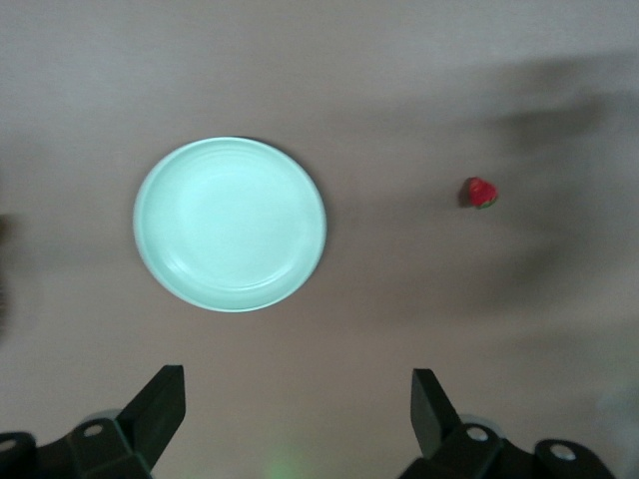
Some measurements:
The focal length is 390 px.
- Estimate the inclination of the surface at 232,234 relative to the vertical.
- 88°.
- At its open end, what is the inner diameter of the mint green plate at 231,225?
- 7.5 inches.
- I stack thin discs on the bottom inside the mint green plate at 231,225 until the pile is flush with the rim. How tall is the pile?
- 0.9 inches.
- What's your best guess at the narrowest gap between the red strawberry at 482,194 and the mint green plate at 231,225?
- 6.8 inches.
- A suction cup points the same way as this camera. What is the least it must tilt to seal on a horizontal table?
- 21°.
